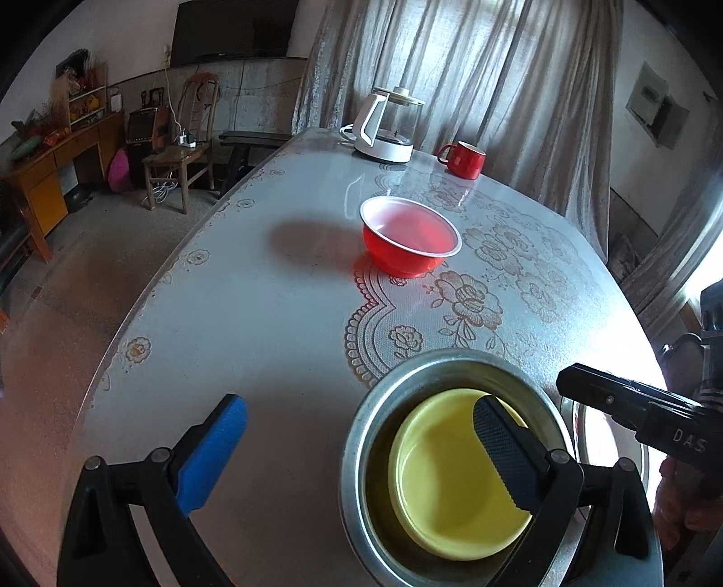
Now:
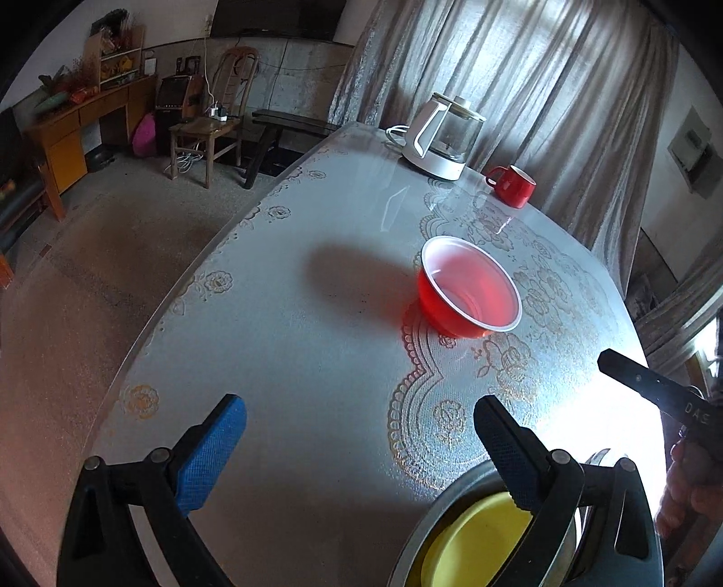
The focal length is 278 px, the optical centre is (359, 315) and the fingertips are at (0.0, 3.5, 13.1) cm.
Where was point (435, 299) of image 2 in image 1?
[378, 242]
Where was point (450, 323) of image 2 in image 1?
[396, 261]
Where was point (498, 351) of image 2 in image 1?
[451, 288]
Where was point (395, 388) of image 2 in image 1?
[349, 317]
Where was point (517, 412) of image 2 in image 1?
[479, 337]
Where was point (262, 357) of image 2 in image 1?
[235, 304]
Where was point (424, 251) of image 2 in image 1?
[362, 207]
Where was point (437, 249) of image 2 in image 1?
[377, 206]
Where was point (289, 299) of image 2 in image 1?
[256, 262]
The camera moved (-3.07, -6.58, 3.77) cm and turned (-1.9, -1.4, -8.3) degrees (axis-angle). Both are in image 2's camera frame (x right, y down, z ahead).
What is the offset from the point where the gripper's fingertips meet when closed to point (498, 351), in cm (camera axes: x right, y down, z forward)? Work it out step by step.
In image 1: (451, 288)
Lens distortion: too large to triangulate
Depth ~ 27.6 cm
Right of the camera ~ 15.2 cm
Down from the camera ~ 4.0 cm
Offset = (right, down, depth) - fingertips = (15.2, 4.0, 27.6) - (0.0, 3.5, 13.1) = (15.2, 0.5, 14.5) cm
If I closed now, would that point be between the fingertips? no
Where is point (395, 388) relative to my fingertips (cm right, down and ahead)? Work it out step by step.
In image 1: (349, 317)
Lens distortion: small
Corrected for the turn = (349, 317) rotated by (1.9, 1.4, 8.3) degrees = (356, 307)
Disparity in y = 307 - 388 = -81 px
Pixels from centre = 307 - 315 = -8 px
Depth = (focal length * move down - pixels from centre * move ahead) / disparity = (278 * (-6.58) - (-8) * 3.77) / (-81) = (-1829.24 - (-30.16)) / (-81) = -1799.08 / (-81) = 22.2 cm
Right of the camera ~ 3.0 cm
Down from the camera ~ 6.0 cm
Offset = (right, down, depth) - fingertips = (3.0, 6.0, 22.2) - (0.0, 3.5, 13.1) = (3.0, 2.5, 9.1) cm
If I closed now, would that point be between the fingertips? no
